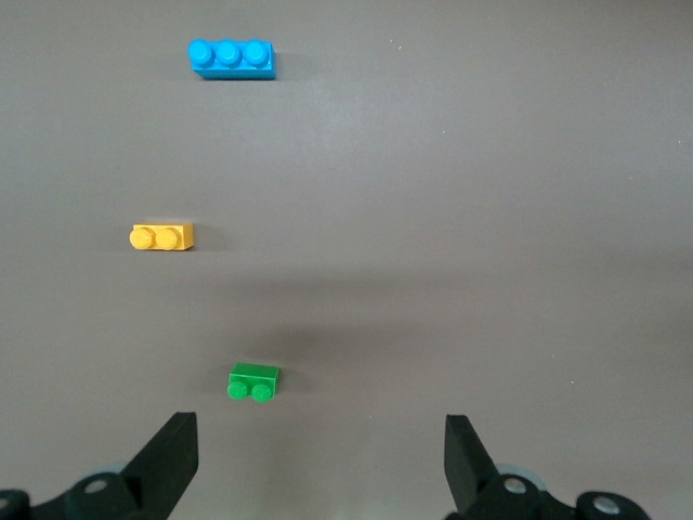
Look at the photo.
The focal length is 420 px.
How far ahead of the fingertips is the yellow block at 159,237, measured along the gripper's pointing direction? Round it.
36 centimeters
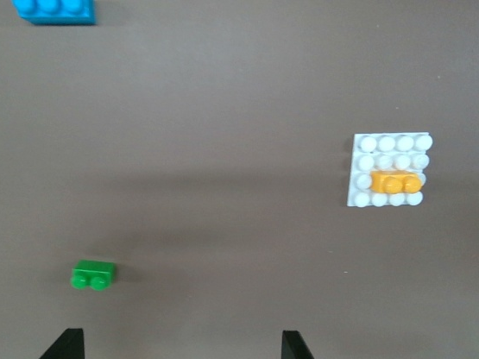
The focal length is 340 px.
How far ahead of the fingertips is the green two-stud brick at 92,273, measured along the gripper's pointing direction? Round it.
40 centimeters
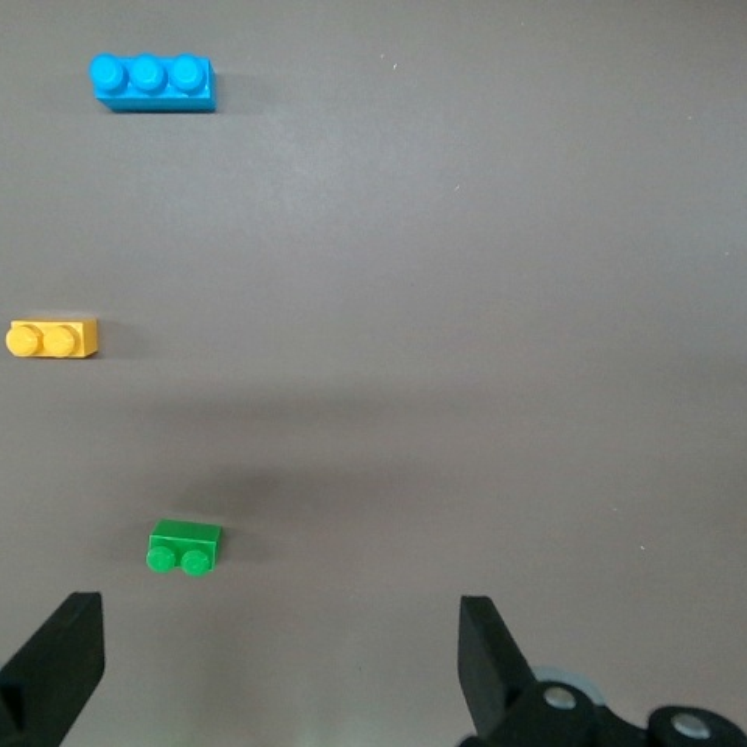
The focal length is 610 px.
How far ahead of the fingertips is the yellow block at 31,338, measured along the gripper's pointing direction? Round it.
36 centimeters
